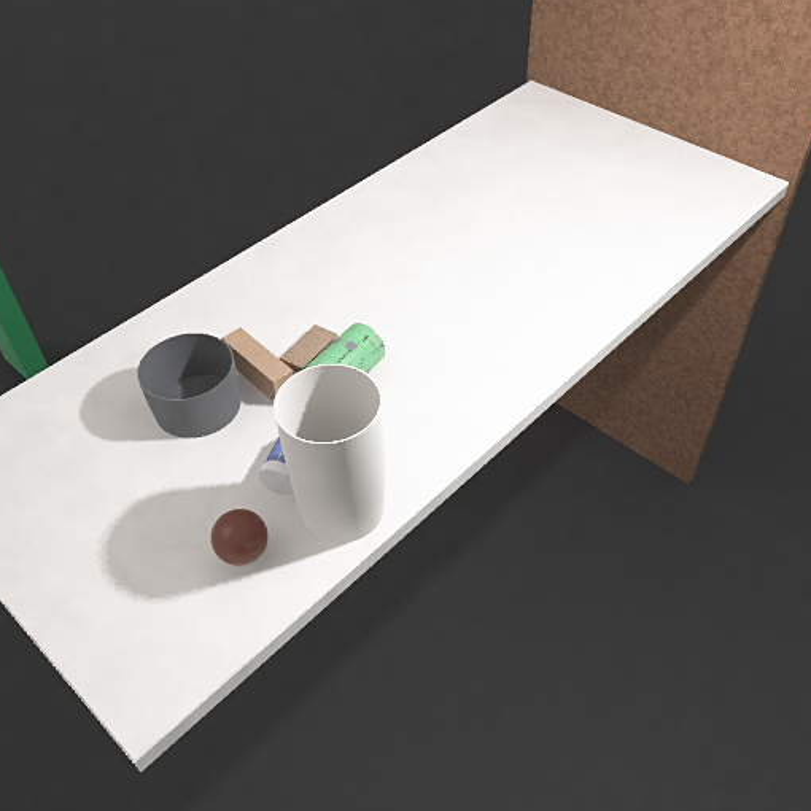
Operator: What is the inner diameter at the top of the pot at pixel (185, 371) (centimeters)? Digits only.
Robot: 12.4
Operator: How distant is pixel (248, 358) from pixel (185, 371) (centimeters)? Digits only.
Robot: 10.5
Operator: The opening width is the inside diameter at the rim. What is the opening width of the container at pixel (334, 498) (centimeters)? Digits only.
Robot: 11.4
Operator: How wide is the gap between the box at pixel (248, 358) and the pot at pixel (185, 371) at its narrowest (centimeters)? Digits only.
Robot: 1.7
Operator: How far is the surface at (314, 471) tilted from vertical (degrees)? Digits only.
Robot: 1
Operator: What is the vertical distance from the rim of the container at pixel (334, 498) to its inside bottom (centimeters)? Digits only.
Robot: 19.4
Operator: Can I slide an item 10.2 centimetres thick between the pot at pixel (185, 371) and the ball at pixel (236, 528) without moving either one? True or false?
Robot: true
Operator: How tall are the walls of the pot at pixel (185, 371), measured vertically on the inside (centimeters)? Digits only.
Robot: 7.7
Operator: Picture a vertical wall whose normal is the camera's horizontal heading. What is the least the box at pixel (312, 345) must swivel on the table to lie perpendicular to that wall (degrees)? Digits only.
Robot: 34
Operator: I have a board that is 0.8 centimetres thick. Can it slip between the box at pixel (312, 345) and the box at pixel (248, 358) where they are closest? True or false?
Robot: true
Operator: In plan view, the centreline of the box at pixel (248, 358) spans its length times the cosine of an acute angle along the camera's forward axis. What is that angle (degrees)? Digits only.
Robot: 41
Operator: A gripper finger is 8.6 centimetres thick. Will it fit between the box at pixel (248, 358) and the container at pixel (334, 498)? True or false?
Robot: true
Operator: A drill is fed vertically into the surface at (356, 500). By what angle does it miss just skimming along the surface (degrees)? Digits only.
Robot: 2
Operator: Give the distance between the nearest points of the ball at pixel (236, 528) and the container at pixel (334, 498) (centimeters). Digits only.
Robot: 4.5
